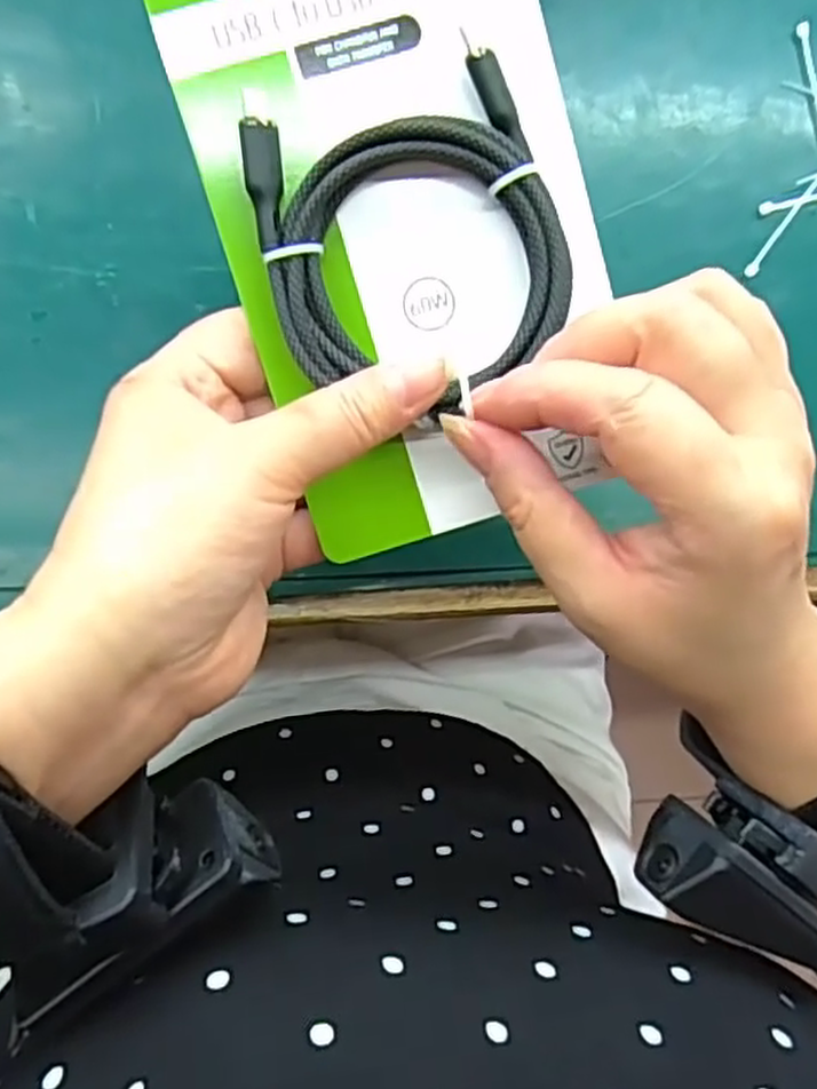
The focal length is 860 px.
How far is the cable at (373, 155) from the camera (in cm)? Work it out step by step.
Endpoints: (392, 120), (472, 387)
True size ≈ 7.4 cm
Size in the image = √((472 − 392)² + (387 − 120)²) = 279 px
Distance from the camera = focal length × true size ÷ size in the image = 860 × 7.4 ÷ 279 = 22.8 cm
